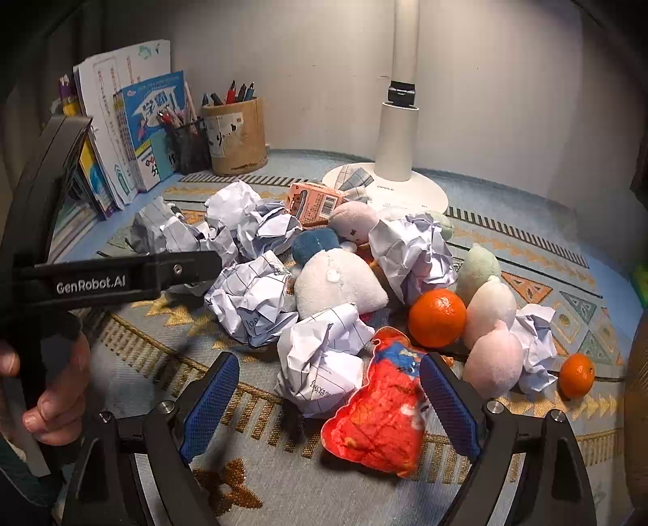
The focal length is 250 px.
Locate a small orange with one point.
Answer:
(577, 375)

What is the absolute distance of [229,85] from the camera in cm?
30.7

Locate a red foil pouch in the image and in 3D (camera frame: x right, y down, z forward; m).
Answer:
[381, 413], at (0.027, 0.063, 0.112)

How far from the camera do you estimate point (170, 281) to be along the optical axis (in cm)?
11.1

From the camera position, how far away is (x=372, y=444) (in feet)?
0.340

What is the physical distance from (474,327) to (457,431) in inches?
3.29

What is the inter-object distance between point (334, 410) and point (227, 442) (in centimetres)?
6.9

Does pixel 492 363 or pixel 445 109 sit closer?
pixel 492 363

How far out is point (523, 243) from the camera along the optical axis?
0.813ft

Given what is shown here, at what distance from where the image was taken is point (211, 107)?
0.265 meters

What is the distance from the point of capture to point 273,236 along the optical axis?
0.193 metres

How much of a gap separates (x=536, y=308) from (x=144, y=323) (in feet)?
0.996

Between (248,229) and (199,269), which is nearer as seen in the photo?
(199,269)

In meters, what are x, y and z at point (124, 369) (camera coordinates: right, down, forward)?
(-0.161, 0.066, 0.141)

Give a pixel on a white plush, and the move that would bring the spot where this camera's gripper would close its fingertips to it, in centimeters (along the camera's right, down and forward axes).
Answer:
(336,287), offset (0.5, -3.6, 2.5)

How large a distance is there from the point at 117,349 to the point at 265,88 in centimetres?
41.8

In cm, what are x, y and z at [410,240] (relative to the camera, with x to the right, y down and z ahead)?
(5.0, -2.7, 14.1)

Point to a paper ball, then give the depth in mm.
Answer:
(324, 364), 126 mm

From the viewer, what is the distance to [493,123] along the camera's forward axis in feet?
0.793

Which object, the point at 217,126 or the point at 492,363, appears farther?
the point at 217,126

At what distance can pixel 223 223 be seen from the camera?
0.690ft
